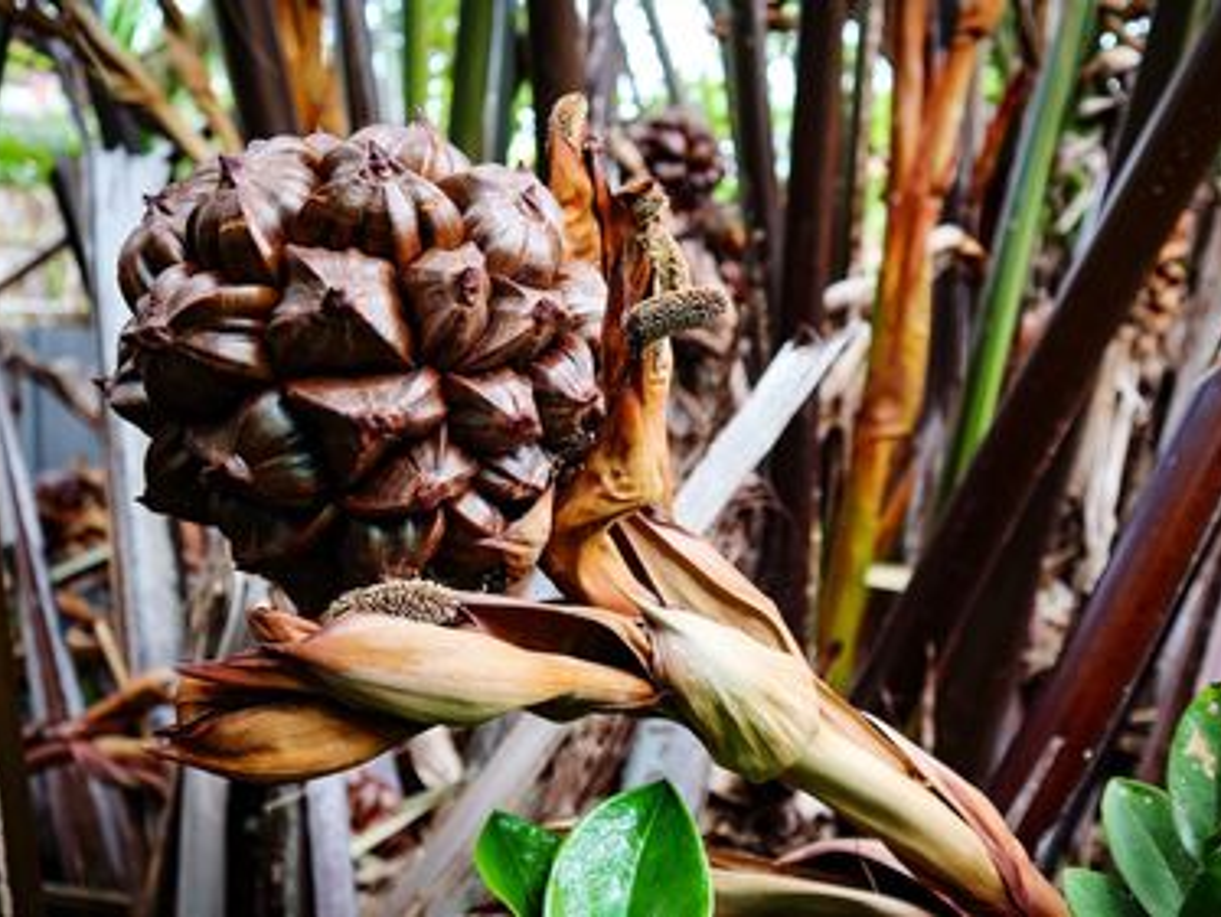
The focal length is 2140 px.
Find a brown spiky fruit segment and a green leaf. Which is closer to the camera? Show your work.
Brown spiky fruit segment: at (357, 360), depth ≈ 102.5 cm
Green leaf: at (1209, 765), depth ≈ 117.8 cm
Depths: 102.5 < 117.8
Closer to the camera: brown spiky fruit segment
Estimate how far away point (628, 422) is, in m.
1.043
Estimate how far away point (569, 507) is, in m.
1.047
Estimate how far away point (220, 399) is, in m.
1.031
